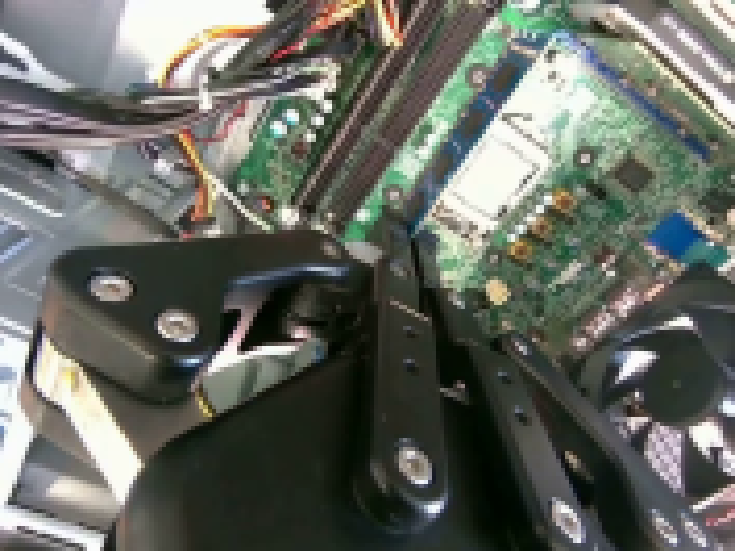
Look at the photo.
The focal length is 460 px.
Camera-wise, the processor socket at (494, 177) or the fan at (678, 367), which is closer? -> the fan
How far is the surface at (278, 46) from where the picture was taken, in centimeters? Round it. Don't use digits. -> seventeen centimetres
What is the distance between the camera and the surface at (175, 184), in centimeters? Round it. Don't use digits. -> twenty-six centimetres
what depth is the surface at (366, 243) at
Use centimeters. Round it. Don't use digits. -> fourteen centimetres
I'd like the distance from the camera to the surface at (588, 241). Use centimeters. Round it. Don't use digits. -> twenty-seven centimetres
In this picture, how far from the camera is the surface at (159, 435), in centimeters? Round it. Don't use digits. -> seven centimetres
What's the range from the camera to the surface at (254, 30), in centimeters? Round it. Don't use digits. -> twenty centimetres
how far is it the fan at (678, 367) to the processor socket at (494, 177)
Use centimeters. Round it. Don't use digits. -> thirteen centimetres
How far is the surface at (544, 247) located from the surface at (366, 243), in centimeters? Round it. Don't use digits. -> eighteen centimetres
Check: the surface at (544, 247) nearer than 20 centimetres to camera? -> no
